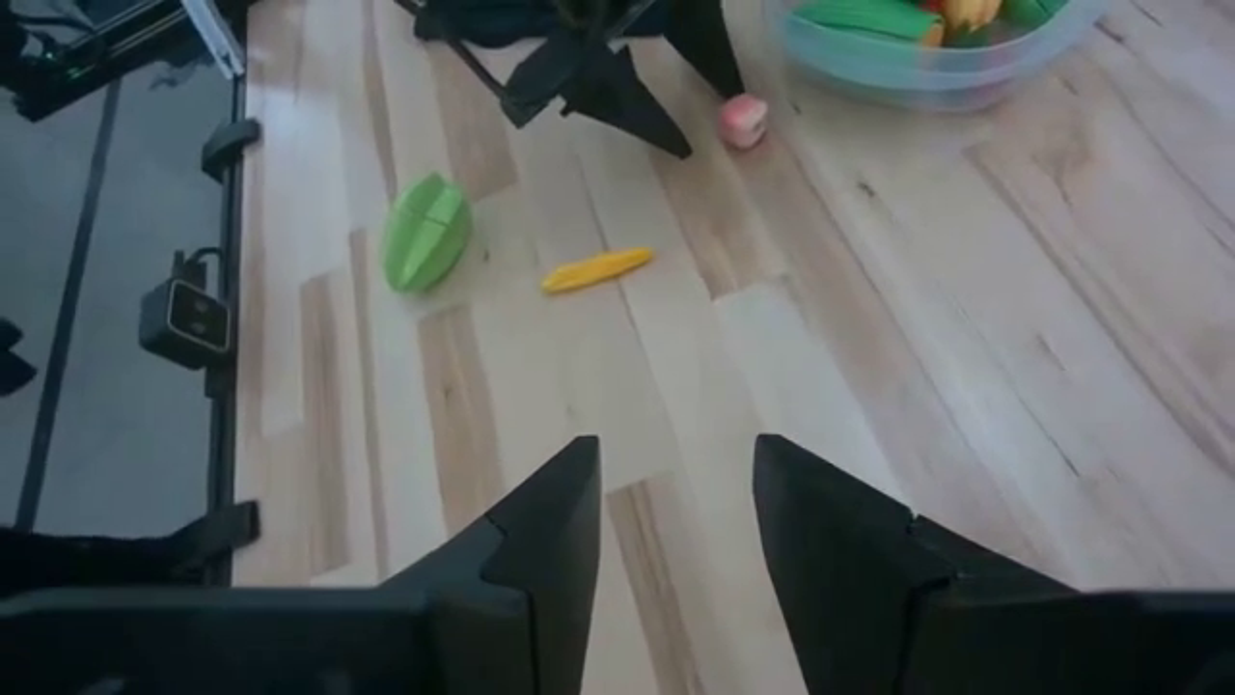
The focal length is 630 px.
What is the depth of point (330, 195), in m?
0.484
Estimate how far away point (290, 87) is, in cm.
56.7
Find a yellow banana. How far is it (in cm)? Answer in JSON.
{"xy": [589, 271], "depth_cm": 37.2}
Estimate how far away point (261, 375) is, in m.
0.427
